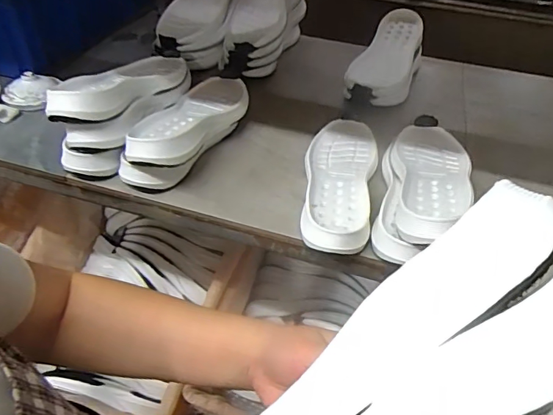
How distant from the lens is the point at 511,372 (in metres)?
0.203

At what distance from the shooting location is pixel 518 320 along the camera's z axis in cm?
20.4

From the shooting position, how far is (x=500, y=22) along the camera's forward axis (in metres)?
1.647

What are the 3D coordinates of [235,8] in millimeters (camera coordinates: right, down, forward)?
(-85, -410, 965)

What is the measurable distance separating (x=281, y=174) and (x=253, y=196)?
66 millimetres

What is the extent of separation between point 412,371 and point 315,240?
1.163 feet

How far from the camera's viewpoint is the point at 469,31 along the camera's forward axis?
1713mm

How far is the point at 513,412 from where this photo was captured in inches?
7.91

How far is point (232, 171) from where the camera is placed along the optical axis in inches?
28.47

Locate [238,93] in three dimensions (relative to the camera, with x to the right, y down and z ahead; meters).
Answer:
(-0.066, -0.199, 0.812)

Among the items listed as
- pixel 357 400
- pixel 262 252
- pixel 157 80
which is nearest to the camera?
pixel 357 400

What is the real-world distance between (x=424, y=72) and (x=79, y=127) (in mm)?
701

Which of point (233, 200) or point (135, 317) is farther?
point (233, 200)

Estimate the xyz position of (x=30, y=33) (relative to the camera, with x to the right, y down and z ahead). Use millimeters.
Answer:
(-452, -319, 859)

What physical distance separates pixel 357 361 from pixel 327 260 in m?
0.390

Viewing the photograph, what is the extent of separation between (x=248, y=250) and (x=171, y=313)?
2.466 feet

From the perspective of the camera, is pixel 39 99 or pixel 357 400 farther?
pixel 39 99

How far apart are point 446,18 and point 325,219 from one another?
1407 mm

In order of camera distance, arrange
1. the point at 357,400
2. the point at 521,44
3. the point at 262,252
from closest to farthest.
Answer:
the point at 357,400, the point at 262,252, the point at 521,44

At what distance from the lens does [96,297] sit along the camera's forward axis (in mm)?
402

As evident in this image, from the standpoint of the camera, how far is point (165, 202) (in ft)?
2.172

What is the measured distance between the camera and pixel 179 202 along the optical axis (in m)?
0.659
